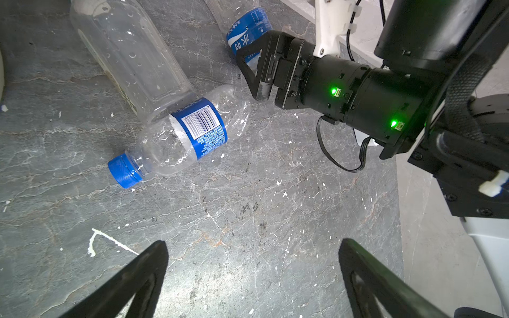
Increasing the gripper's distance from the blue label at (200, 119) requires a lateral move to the right.
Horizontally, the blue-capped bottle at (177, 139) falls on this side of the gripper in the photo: left
